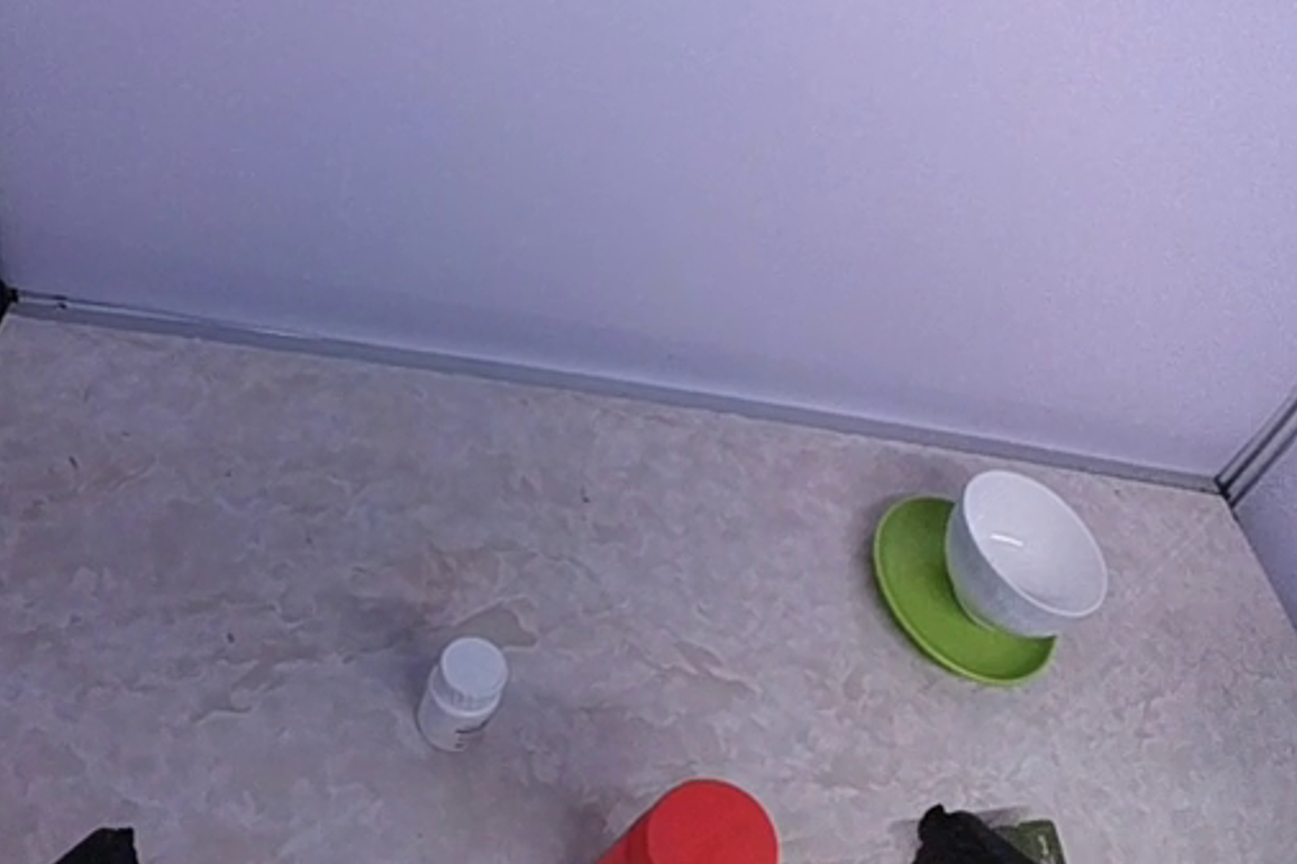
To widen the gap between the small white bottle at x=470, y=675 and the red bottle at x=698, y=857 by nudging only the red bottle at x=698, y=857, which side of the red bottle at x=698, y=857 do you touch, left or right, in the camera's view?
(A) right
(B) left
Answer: B
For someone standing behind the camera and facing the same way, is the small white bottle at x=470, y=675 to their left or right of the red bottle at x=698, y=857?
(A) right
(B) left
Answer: B
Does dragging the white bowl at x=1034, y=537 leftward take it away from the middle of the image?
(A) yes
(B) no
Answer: B
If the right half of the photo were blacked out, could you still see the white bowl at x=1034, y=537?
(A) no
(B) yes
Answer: A
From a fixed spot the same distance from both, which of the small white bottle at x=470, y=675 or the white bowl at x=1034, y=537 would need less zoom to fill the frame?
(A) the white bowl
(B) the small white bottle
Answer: A
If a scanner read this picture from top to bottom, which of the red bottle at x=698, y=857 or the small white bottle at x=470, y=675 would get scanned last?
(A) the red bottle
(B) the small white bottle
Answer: A
